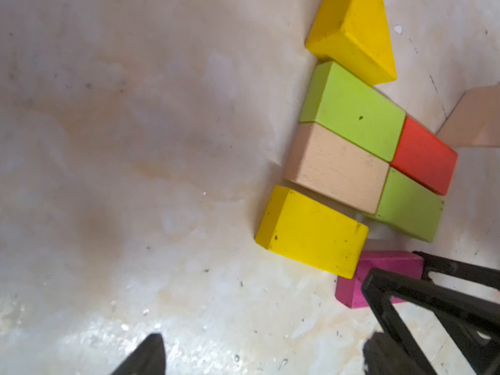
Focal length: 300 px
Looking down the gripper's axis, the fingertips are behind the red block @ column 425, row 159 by 4.4 in.
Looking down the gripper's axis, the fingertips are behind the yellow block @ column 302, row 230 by 2.4 in.
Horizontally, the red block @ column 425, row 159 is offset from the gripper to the right.
